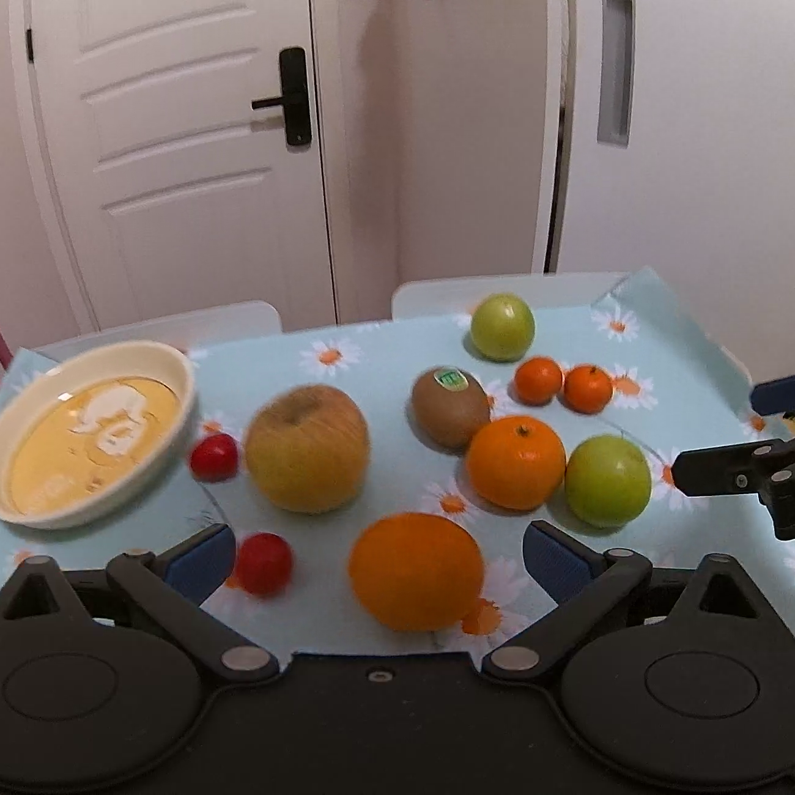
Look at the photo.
In a nearest-first ordering of the large orange at (415, 567) and the kiwi by distance from the camera, would placing the kiwi first be correct or wrong?
Answer: wrong
Would the cream bowl at (160, 362) get closer to the centre if the camera's view shifted right?
Answer: no
Should a gripper that must stay clear of the kiwi avoid moving left from the yellowish apple, as seen by the camera?
Answer: no
If fog creeps into the image from the top edge, which of the large orange at (415, 567) or the kiwi is swallowed first?
Answer: the kiwi
